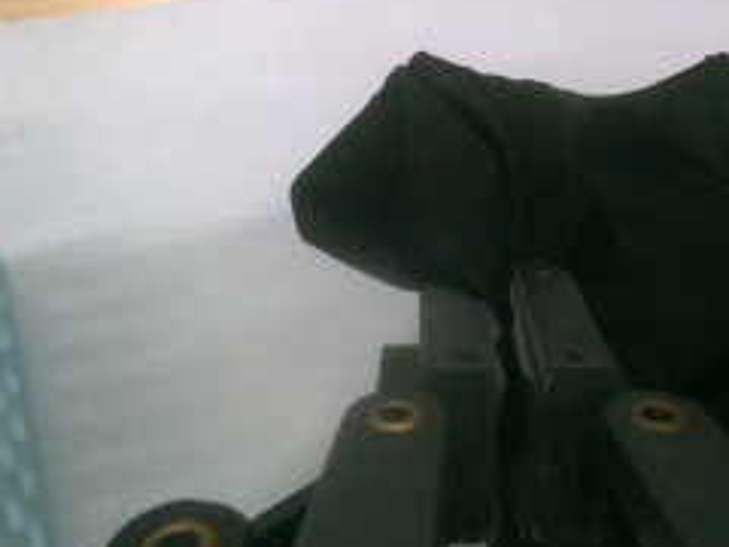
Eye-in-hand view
* **measured depth of the point at x=274, y=287:** 23.8 cm.
* **camera range to the point at x=211, y=423:** 20.6 cm.
* **relative depth the point at x=19, y=159 wrt the point at x=50, y=417:** 6.4 cm.
* **sensor-to-point at x=475, y=484 distance:** 8.0 cm.
